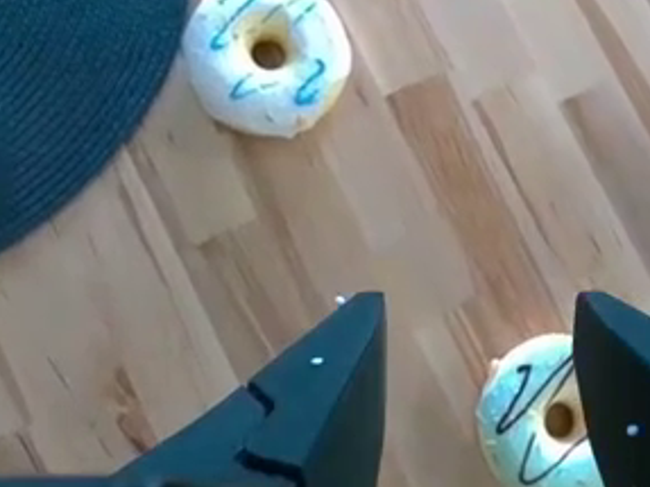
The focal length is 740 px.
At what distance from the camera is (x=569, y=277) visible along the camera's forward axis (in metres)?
0.397

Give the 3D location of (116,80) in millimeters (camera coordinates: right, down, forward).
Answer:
(-104, -84, 387)

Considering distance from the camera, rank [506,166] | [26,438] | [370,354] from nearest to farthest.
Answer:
[370,354] < [26,438] < [506,166]

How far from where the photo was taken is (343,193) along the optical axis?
1.288 feet

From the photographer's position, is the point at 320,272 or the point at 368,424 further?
the point at 320,272

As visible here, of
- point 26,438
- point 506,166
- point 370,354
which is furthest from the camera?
point 506,166

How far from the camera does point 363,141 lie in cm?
39.7

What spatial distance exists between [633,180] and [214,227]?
237 millimetres

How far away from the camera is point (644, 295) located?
40.0cm

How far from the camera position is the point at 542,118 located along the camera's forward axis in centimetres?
40.8

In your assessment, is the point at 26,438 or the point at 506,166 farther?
the point at 506,166

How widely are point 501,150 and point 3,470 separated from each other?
0.956 feet

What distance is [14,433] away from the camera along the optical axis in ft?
1.194

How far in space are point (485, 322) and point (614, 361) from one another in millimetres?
309

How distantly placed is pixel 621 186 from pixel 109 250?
279 mm

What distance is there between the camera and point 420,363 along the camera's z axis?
38.4cm

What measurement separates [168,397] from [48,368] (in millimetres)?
57

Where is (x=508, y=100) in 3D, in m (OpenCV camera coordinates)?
(0.106, -0.082, 0.408)

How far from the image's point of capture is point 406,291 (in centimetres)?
38.8

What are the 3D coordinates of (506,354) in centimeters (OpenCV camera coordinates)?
(9.7, 5.9, 38.8)

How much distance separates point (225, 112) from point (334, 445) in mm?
313

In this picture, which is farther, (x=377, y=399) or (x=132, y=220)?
(x=132, y=220)

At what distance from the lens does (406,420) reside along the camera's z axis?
38.0 cm
